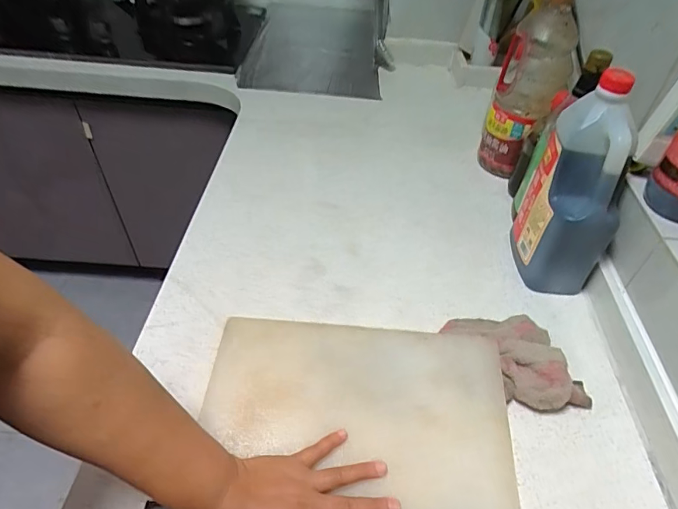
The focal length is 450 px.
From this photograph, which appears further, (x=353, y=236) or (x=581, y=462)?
(x=353, y=236)

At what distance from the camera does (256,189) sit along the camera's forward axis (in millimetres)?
752

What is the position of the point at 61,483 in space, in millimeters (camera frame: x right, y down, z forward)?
(-714, 592, 1160)

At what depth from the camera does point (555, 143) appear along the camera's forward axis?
55.8 centimetres

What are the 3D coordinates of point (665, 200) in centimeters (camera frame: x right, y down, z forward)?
(39.1, -6.5, 52.8)

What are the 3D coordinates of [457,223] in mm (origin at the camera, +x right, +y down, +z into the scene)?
(200, -51, 751)

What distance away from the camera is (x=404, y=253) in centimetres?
66.2

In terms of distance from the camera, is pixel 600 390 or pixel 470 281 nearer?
pixel 600 390

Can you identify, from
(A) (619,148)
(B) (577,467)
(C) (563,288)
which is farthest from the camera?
(C) (563,288)

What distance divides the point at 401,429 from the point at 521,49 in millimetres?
658

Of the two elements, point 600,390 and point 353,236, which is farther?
point 353,236

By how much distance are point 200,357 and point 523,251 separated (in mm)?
447

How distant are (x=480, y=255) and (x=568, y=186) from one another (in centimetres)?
16.8

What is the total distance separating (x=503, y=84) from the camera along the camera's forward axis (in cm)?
80.2

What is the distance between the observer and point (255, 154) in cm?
89.8

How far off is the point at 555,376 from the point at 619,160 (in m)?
0.254

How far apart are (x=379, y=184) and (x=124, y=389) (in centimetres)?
54.6

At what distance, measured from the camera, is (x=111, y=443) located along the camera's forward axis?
307 mm

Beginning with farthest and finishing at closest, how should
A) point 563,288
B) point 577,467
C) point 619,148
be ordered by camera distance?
point 563,288, point 619,148, point 577,467

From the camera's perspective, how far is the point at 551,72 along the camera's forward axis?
0.743 metres

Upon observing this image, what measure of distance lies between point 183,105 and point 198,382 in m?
1.008

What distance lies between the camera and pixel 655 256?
0.513m

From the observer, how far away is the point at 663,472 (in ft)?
1.448
